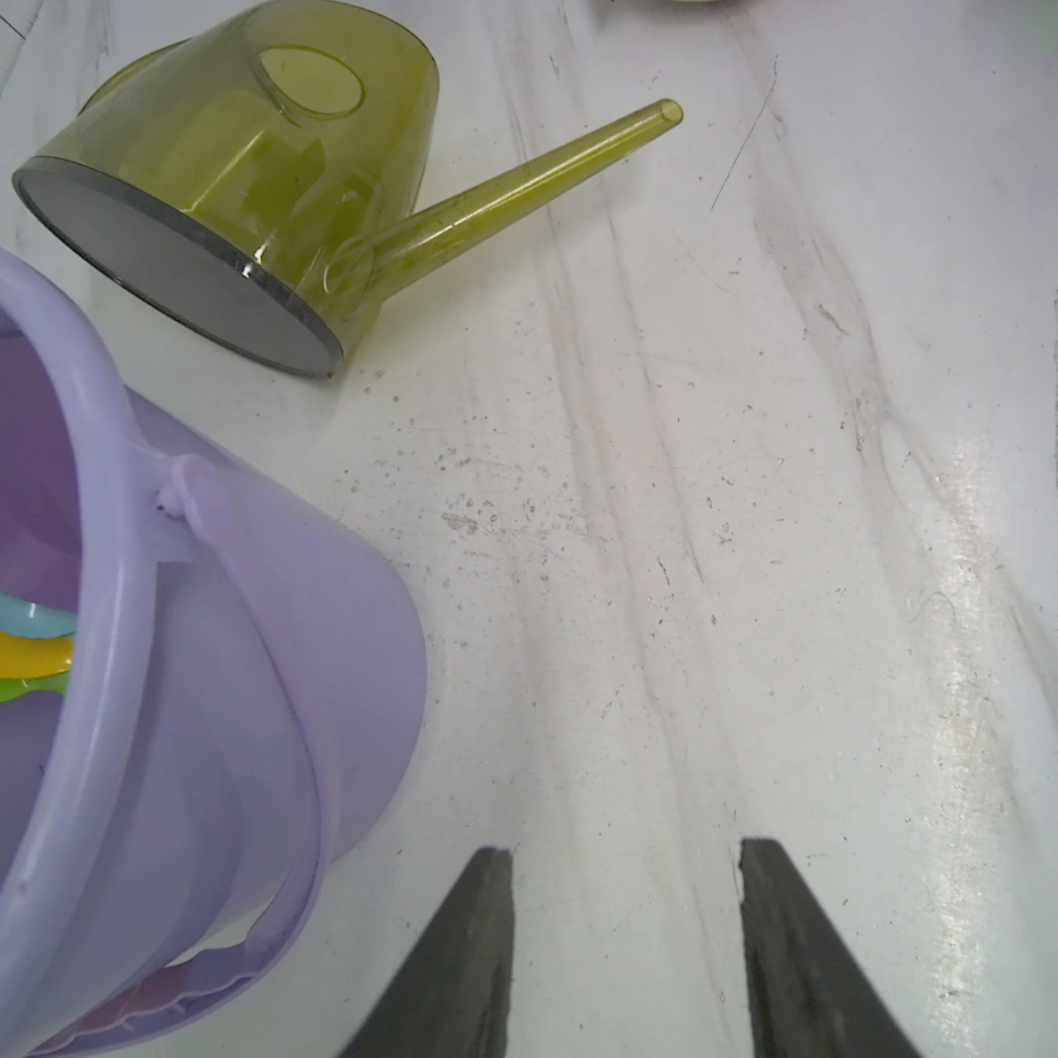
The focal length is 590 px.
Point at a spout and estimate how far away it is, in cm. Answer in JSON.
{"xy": [390, 258], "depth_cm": 25.6}
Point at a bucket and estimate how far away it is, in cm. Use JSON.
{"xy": [31, 938], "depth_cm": 9.9}
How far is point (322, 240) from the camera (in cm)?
23.8
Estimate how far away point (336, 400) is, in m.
0.313
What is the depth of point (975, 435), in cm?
26.2
